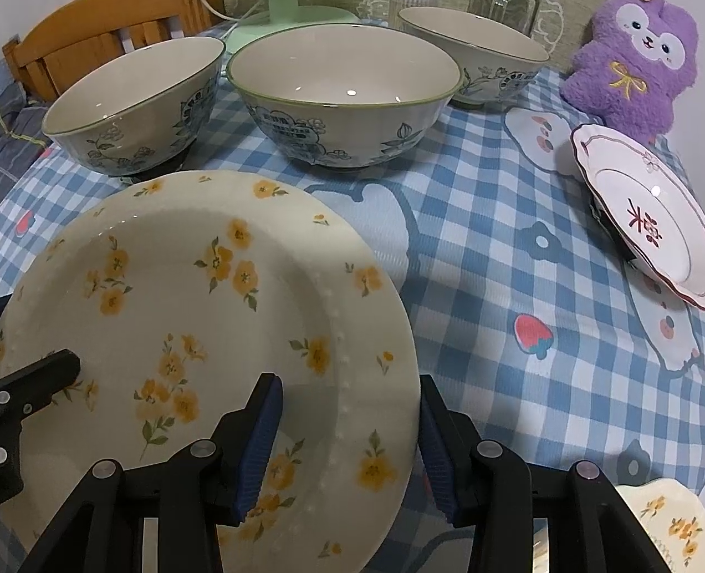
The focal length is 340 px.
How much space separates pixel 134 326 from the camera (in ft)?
0.452

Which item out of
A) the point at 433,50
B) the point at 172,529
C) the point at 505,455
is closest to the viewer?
the point at 172,529

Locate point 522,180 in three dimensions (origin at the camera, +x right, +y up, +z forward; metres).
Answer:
(0.117, 0.074, 0.207)

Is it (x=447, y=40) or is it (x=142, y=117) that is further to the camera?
(x=447, y=40)

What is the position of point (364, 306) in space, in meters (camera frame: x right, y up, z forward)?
(0.004, -0.007, 0.120)

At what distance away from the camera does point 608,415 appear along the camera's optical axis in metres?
0.130

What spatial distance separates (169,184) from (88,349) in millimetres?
92

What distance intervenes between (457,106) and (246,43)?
0.787ft

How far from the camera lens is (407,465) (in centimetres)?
9.2

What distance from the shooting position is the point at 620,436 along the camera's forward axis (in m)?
0.124

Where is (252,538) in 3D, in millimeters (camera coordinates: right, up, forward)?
(-33, -83, 86)

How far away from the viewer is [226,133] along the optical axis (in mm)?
222

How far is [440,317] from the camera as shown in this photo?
155mm

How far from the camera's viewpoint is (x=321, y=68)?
0.193 m

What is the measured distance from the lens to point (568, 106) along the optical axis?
28.8 cm

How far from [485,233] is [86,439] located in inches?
9.06

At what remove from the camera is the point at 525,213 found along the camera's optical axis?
0.630 ft

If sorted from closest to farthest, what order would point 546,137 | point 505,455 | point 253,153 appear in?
1. point 505,455
2. point 253,153
3. point 546,137

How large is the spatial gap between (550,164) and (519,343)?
0.160 meters

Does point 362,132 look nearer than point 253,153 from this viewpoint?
Yes

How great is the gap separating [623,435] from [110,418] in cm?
25.1

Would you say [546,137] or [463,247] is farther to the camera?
[546,137]

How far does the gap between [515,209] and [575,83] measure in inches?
9.67
